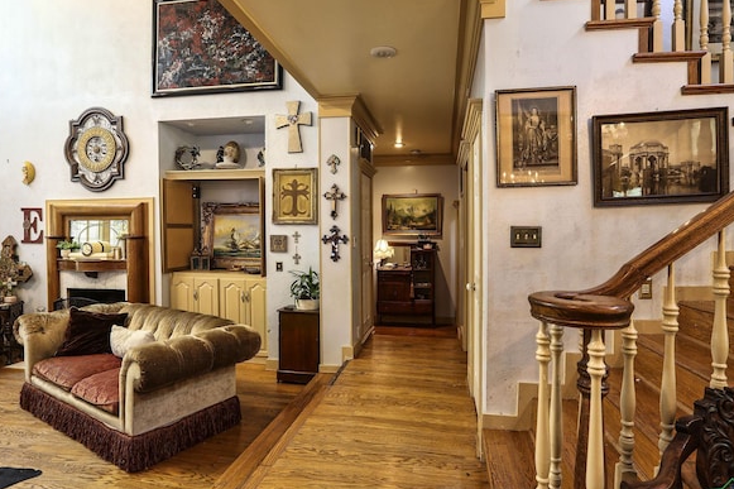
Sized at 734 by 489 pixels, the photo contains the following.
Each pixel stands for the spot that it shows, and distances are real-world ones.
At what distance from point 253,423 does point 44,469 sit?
4.44 feet

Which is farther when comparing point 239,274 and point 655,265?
point 239,274

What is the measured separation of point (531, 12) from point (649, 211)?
1.23 m

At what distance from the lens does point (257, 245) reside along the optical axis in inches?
202

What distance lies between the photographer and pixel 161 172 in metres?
4.69

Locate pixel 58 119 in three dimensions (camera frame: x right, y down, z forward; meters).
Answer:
(-4.05, -1.65, 5.00)

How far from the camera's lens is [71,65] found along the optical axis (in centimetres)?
494

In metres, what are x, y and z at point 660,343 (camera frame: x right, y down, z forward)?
(1.48, 0.49, 1.87)

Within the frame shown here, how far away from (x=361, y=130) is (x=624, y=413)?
12.3ft

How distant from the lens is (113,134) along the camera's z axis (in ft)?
15.6

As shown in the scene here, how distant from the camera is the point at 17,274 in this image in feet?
16.8

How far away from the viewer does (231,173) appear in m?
4.64

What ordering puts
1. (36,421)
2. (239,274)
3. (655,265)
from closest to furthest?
1. (655,265)
2. (36,421)
3. (239,274)

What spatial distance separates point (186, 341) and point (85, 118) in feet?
12.7

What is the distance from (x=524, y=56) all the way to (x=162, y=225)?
441 cm

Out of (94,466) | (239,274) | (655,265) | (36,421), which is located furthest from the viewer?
(239,274)

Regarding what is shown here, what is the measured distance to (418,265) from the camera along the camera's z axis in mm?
5691

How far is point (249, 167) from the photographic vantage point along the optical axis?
16.6 ft

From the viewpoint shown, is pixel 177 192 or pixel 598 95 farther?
pixel 177 192

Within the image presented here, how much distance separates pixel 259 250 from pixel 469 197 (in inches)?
122

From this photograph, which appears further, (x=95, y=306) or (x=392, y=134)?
(x=392, y=134)

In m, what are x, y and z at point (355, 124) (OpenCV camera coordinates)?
(-0.12, -1.28, 3.96)

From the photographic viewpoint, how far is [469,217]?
3.02 metres
